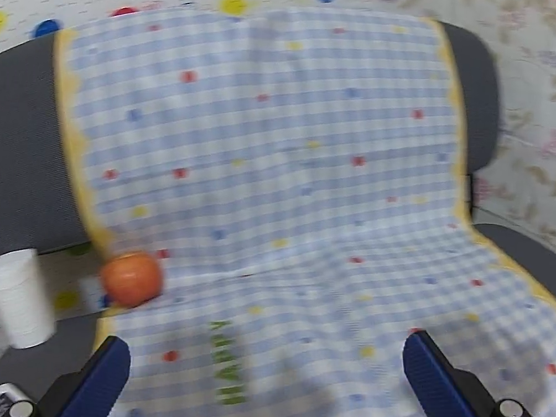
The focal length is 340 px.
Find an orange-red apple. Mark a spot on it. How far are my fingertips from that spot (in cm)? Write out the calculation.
Where the fingertips would meet: at (265, 334), depth ≈ 13.1 cm
Orange-red apple: at (131, 279), depth ≈ 38.8 cm
Forward = object depth - fingertip depth = 38.8 - 13.1 = 25.7 cm
Right of the fingertips ≈ -16.1 cm
Down from the fingertips ≈ 0.6 cm
Total distance = √(forward² + right² + down²) = √(25.7² + (-16.1)² + 0.6²) = 30.3 cm
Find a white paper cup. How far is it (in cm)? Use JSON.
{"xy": [19, 300], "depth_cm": 31.6}
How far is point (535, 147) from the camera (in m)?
0.507
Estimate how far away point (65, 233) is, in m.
0.373
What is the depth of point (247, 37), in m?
0.359
